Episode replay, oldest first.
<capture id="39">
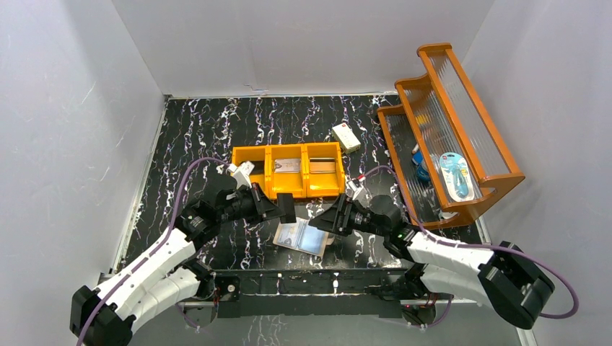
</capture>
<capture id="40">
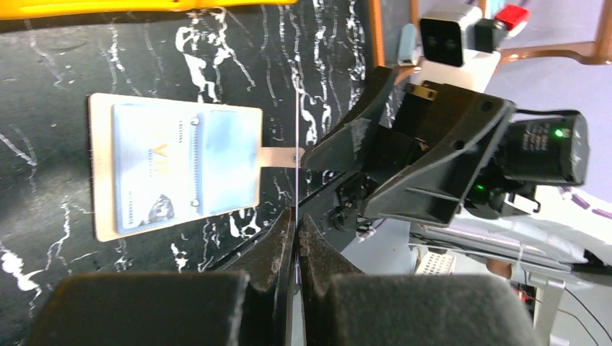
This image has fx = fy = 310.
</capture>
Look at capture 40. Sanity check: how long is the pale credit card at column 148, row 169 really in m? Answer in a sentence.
I'd say 0.095 m.
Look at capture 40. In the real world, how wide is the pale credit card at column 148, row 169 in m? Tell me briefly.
Roughly 0.066 m.
